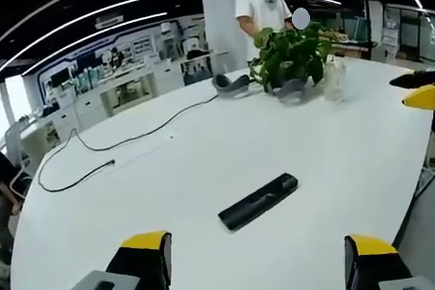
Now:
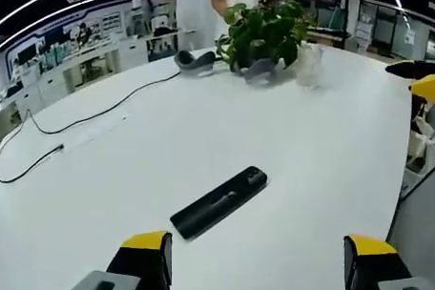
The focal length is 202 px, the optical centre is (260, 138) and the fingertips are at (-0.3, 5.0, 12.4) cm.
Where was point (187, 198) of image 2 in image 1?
[232, 200]
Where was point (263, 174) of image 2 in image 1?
[295, 179]
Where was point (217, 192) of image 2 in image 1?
[256, 194]
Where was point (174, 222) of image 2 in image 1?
[221, 217]
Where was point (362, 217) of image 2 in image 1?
[377, 215]
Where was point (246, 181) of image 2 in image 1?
[280, 185]
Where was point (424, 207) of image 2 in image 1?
out of view
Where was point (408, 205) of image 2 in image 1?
[421, 203]
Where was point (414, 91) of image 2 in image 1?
[407, 103]
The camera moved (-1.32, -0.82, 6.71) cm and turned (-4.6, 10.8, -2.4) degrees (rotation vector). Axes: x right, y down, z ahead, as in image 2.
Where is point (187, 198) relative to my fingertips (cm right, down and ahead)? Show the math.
Same point in image 1: (232, 200)
Lens distortion: too large to triangulate
Depth ≈ 26.7 cm
Right of the camera ≈ -10.4 cm
Down from the camera ≈ 8.6 cm
From the fingertips = (right, down, depth) − fingertips = (-10.4, 8.6, 26.7) − (-0.3, 5.0, 12.4) = (-10.1, 3.6, 14.3) cm
Between the fingers? no
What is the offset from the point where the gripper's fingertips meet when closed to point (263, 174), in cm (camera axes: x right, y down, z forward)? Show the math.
Same point in image 1: (295, 179)
Lens distortion: too large to triangulate
Depth ≈ 29.9 cm
Right of the camera = (x − centre x) × depth ÷ focal length = (263 − 260) × 29.9 ÷ 202 = 0.4 cm
Down from the camera = (y − centre y) × depth ÷ focal length = (174 − 138) × 29.9 ÷ 202 = 5.3 cm
From the fingertips = (right, down, depth) − fingertips = (0.4, 5.3, 29.9) − (-0.3, 5.0, 12.4) = (0.7, 0.3, 17.5) cm
Between the fingers? no
